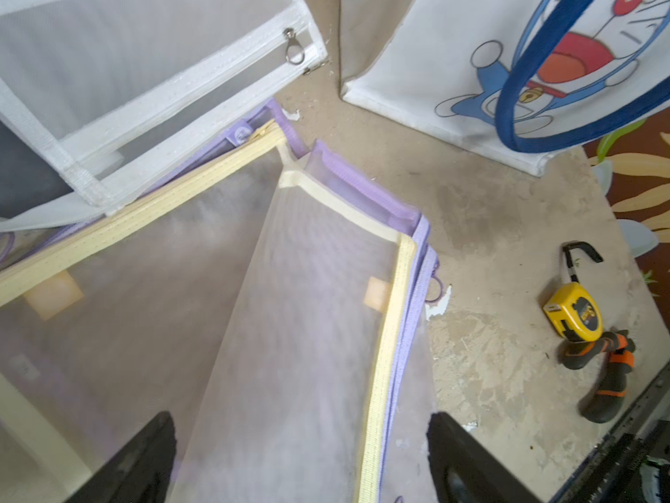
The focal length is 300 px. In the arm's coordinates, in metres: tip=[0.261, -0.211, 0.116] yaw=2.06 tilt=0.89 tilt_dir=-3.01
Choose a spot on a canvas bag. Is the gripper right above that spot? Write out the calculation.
Canvas bag: at (430, 56)
Where the gripper would land: (237, 405)
Offset right in the image ~ 0.131 m
Offset up in the image ~ 0.260 m
Image right, in the arm's axes = (cos(yaw), sin(yaw)) = (cos(2.06), sin(2.06)) = (-0.470, 0.883)
Image up, in the arm's axes = (-sin(yaw), cos(yaw)) = (-0.883, -0.470)
Move = offset right * image right + offset up * image up = 0.131 * (-0.470, 0.883) + 0.260 * (-0.883, -0.470) = (-0.291, -0.007) m
Target = tip + move = (0.261, -0.211) + (-0.291, -0.007) = (-0.030, -0.218) m
Distance to move = sqrt((-0.291)**2 + (-0.007)**2) = 0.291 m
Lined up (within 0.02 m)? 0.291 >= 0.02, so no
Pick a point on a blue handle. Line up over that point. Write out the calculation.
Blue handle: at (542, 45)
Where the gripper would land: (237, 405)
Offset right in the image ~ 0.166 m
Offset up in the image ~ 0.216 m
Image right, in the arm's axes = (cos(yaw), sin(yaw)) = (cos(2.06), sin(2.06)) = (-0.470, 0.883)
Image up, in the arm's axes = (-sin(yaw), cos(yaw)) = (-0.883, -0.470)
Move = offset right * image right + offset up * image up = 0.166 * (-0.470, 0.883) + 0.216 * (-0.883, -0.470) = (-0.269, 0.045) m
Target = tip + move = (0.261, -0.211) + (-0.269, 0.045) = (-0.008, -0.166) m
Distance to move = sqrt((-0.269)**2 + 0.045**2) = 0.273 m
Lined up to begin with (within 0.02 m)? 0.273 >= 0.02, so no
